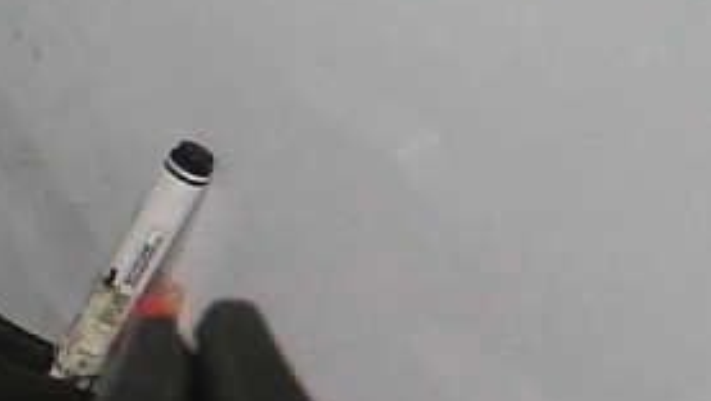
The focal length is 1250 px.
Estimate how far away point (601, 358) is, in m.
0.287
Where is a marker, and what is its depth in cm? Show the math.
Location: (188, 165)
Edge pixels: (68, 377), (199, 147)
Size in the image = √((199 - 68)² + (377 - 147)²) = 265 px
Actual size ≈ 9.3 cm
Distance = focal length · actual size / size in the image = 1250 · 9.3 / 265 = 43.9 cm
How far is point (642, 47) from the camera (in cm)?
28.0
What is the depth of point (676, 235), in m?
0.272
